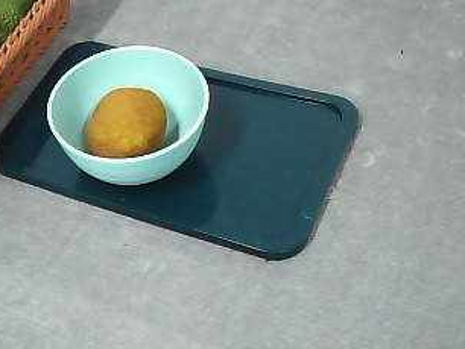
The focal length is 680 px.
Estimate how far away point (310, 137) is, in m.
0.535
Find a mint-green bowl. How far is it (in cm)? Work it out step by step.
Location: (136, 66)
Edges: (67, 156), (199, 68)
Size in the image = √((199 - 67)² + (156 - 68)²) = 159 px
Real size ≈ 12.1 cm
Distance = focal length · real size / size in the image = 680 · 12.1 / 159 = 51.7 cm
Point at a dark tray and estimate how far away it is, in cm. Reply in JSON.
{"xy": [251, 190], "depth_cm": 51.4}
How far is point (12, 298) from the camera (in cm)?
48.7
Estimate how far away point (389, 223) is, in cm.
48.5
